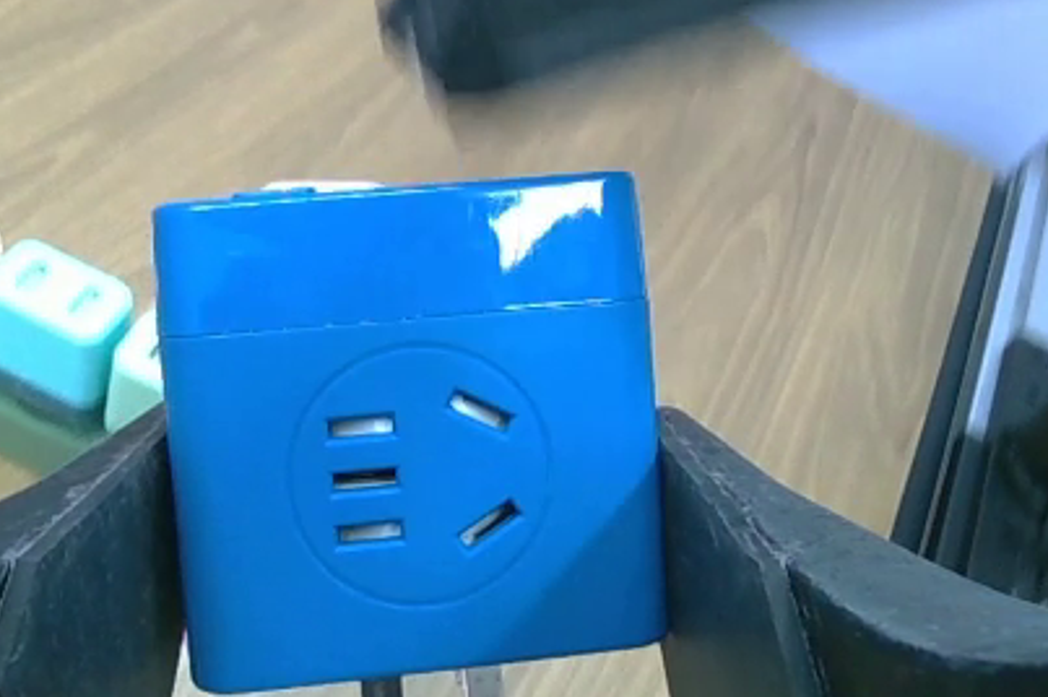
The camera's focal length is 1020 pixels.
width of the blue cube socket @ (409, 373) in scene: 5.7 cm
viewer distance to the blue cube socket @ (409, 373): 11.8 cm
